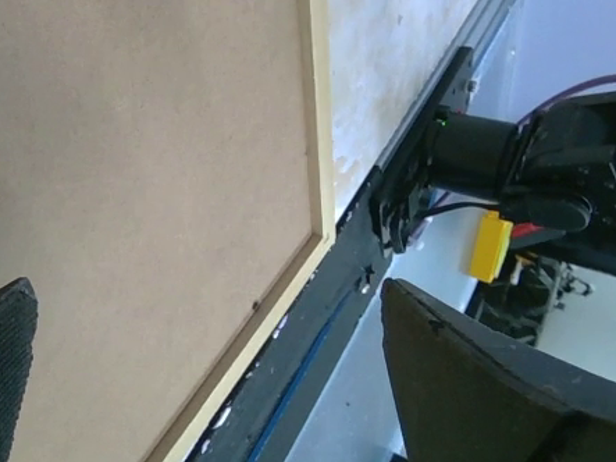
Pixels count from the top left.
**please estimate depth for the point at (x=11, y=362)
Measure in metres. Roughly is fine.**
0.12m

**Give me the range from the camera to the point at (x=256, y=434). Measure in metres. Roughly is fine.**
0.38m

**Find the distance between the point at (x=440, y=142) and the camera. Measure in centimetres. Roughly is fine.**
48cm

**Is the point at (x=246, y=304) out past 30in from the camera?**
No

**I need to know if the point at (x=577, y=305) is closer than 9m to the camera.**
Yes

